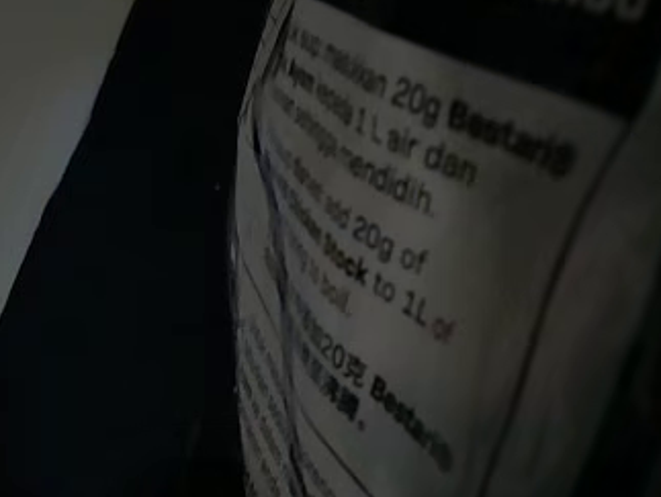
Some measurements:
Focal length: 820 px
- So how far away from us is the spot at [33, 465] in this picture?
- 0.540 m
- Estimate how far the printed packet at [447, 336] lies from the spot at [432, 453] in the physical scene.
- 0.009 m
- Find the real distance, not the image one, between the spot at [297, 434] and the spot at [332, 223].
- 0.018 m
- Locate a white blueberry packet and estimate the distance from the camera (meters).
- This image doesn't seem to have a white blueberry packet in it.
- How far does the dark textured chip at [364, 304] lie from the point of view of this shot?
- No dark textured chip in view, so I can't say.
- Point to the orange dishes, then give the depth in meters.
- This photo doesn't show any orange dishes.
